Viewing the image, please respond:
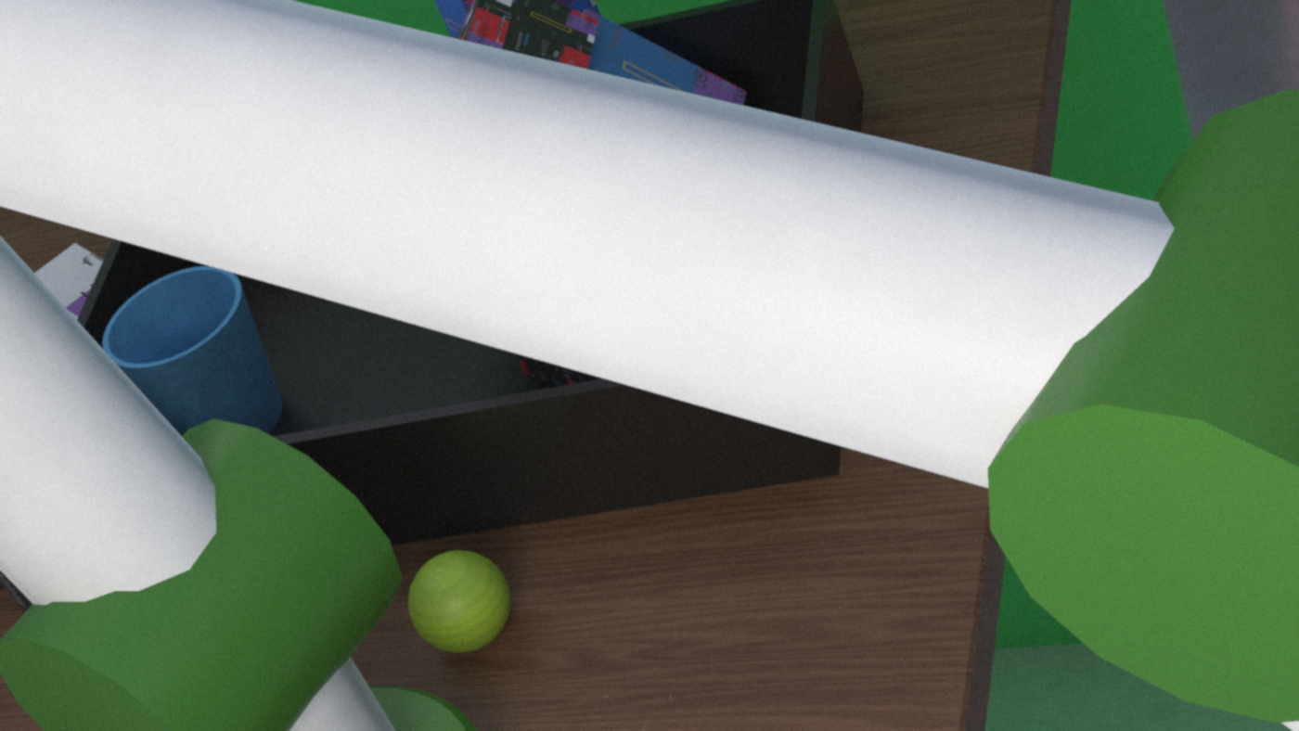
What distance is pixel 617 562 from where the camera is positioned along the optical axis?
1050 millimetres

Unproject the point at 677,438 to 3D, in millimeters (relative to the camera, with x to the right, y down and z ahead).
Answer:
(13, 33, 1041)

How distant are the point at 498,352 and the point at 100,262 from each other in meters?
0.284

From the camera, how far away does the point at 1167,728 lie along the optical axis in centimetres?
196.1

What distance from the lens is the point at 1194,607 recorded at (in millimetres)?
536

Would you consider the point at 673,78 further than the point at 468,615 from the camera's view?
Yes

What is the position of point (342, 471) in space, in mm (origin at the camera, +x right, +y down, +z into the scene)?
(-144, 50, 1079)

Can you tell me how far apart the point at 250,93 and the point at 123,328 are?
1.970 ft

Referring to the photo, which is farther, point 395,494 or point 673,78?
point 673,78

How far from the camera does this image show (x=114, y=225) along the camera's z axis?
25.77 inches

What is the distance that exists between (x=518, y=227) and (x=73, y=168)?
0.461 ft

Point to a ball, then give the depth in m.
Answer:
(459, 601), 1.008 m

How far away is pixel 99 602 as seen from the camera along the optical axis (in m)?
0.816

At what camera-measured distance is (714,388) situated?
1.919 feet

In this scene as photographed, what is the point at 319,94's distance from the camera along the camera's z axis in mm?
613

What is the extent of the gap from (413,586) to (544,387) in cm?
17.0

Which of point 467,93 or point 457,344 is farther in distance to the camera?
point 457,344

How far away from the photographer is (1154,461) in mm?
506
